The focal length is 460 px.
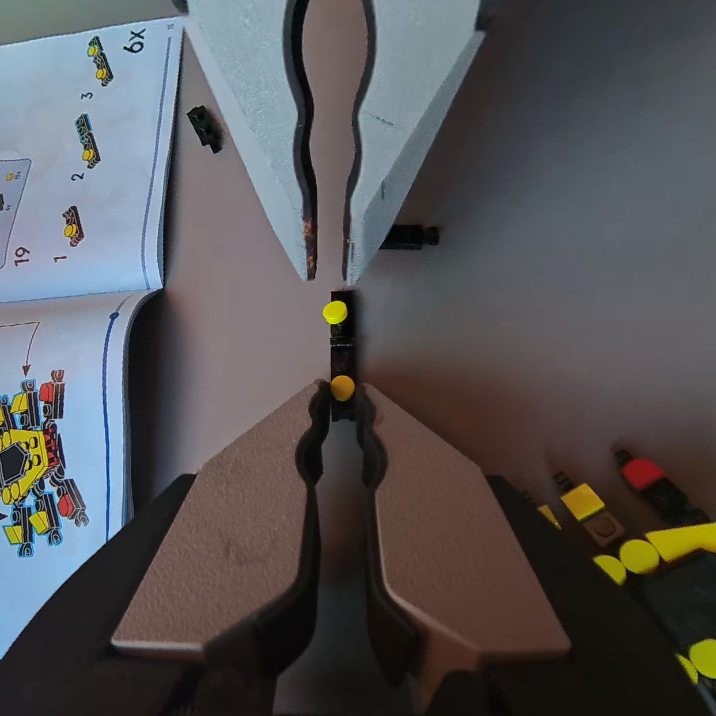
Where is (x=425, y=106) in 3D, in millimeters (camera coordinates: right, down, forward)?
(15, -53, 114)

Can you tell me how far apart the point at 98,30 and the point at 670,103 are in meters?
0.240

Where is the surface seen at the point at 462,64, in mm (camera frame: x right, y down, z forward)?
(22, -60, 112)

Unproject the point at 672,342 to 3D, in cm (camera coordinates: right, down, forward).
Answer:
(9.8, -0.3, 15.2)

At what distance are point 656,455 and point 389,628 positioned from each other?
11.2cm

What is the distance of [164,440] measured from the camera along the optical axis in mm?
155

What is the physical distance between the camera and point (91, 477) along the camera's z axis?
0.137 meters

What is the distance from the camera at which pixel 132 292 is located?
0.174 metres

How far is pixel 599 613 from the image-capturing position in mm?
64

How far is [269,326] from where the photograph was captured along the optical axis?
168 millimetres

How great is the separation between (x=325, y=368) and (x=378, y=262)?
0.142 ft

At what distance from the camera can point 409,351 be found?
0.522ft

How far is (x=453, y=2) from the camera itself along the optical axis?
0.345 feet

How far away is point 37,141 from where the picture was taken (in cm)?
21.0

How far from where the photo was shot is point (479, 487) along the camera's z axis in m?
0.090
